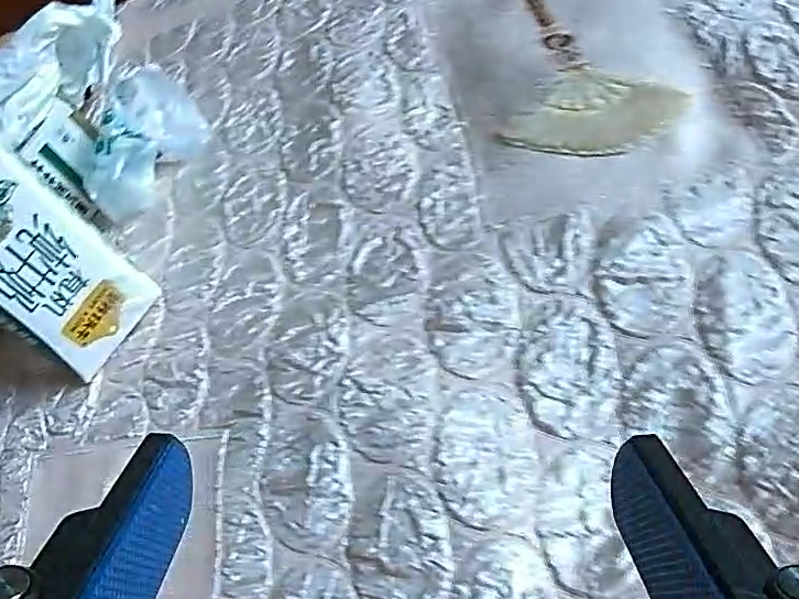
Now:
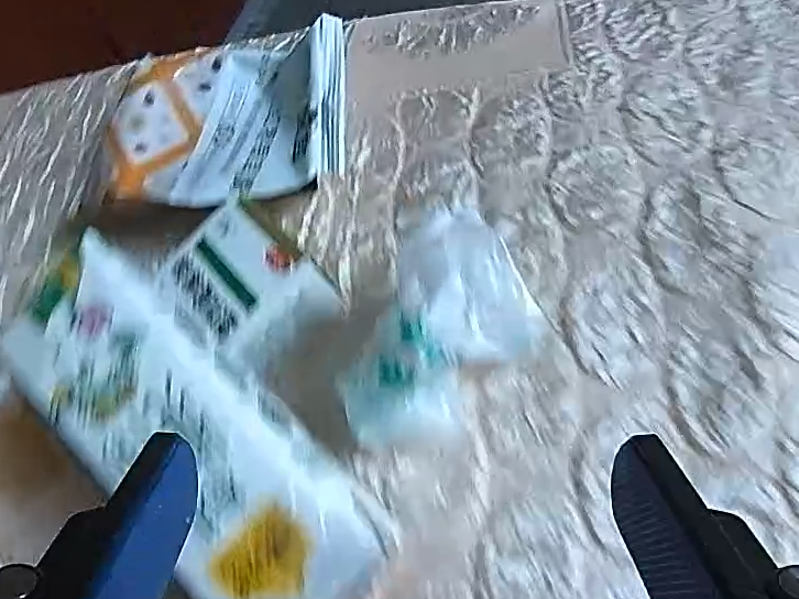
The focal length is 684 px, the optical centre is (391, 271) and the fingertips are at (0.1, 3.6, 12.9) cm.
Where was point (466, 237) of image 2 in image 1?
[153, 82]
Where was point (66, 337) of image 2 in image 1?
out of view
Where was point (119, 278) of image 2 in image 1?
out of view
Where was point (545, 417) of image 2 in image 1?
[206, 182]
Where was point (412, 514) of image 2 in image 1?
[137, 256]
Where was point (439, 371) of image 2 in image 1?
[138, 158]
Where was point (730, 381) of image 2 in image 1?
[314, 138]
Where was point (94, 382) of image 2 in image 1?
out of view
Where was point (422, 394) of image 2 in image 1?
[124, 169]
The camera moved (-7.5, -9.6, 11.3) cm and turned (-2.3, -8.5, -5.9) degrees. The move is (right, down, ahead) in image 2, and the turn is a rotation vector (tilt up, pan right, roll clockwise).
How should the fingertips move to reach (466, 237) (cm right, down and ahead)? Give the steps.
Match in image 1: (153, 82)
Lens distortion: too large to triangulate
Depth ≈ 18.1 cm
Right of the camera = (x - centre x) · depth / focal length = (466 - 391) · 18.1 / 684 = 2.0 cm
Down from the camera = (y - centre y) · depth / focal length = (237 - 271) · 18.1 / 684 = -0.9 cm
Offset = (right, down, depth) - fingertips = (2.0, -0.9, 18.1) - (0.1, 3.6, 12.9) = (1.9, -4.5, 5.2) cm
Would the fingertips close on that exact spot? no
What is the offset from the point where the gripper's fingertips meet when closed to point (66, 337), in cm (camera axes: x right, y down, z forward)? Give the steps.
Match in image 1: out of view, so can't triangulate
Depth ≈ 17.0 cm
Right of the camera ≈ -8.8 cm
Down from the camera ≈ 1.8 cm
Offset = (right, down, depth) - fingertips = (-8.8, 1.8, 17.0) - (0.1, 3.6, 12.9) = (-8.9, -1.8, 4.1) cm
Would the fingertips close on that exact spot? no
